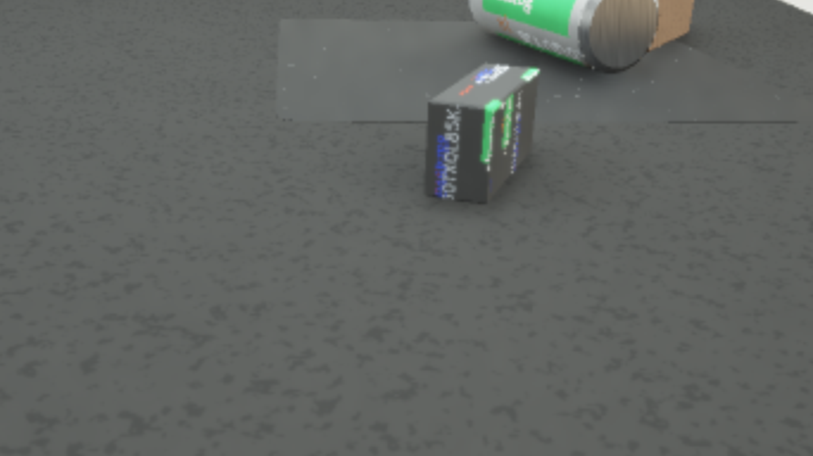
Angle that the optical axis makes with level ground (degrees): 22 degrees
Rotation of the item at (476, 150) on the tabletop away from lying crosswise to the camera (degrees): 70 degrees
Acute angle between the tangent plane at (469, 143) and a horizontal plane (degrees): 90 degrees
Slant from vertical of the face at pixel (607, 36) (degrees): 0 degrees
